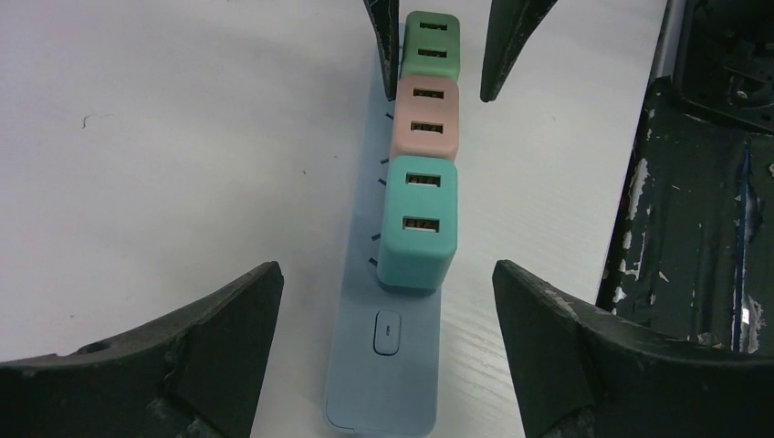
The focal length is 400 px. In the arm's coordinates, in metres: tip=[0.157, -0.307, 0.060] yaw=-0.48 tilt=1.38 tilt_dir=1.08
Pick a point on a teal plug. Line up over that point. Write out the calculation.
Teal plug: at (417, 246)
Where the gripper would land: (387, 269)
Gap right in the picture ≈ 0.009 m
Gap up in the picture ≈ -0.001 m
Picture right, in the arm's axes = (cos(yaw), sin(yaw)) = (cos(-0.48), sin(-0.48)) = (0.887, -0.462)
Picture up, in the arm's axes = (-sin(yaw), cos(yaw)) = (0.462, 0.887)
Move = gap right × picture right + gap up × picture up = 0.009 × (0.887, -0.462) + (-0.001) × (0.462, 0.887) = (0.008, -0.005) m
Target = tip + move = (0.157, -0.307) + (0.008, -0.005) = (0.165, -0.312) m
Distance to move = √(0.008² + (-0.005)²) = 0.009 m
Lined up before moving (within 0.02 m)? 0.009 < 0.02, so yes
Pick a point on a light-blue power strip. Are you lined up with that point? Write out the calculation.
Light-blue power strip: at (382, 385)
Where the gripper would land: (387, 269)
Gap right in the picture ≈ -0.001 m
Gap up in the picture ≈ -0.039 m
Picture right, in the arm's axes = (cos(yaw), sin(yaw)) = (cos(-0.48), sin(-0.48)) = (0.887, -0.462)
Picture up, in the arm's axes = (-sin(yaw), cos(yaw)) = (0.462, 0.887)
Move = gap right × picture right + gap up × picture up = -0.001 × (0.887, -0.462) + (-0.039) × (0.462, 0.887) = (-0.019, -0.034) m
Target = tip + move = (0.157, -0.307) + (-0.019, -0.034) = (0.138, -0.341) m
Distance to move = √((-0.019)² + (-0.034)²) = 0.039 m
Lined up (within 0.02 m)? 0.039 ≥ 0.02, so no
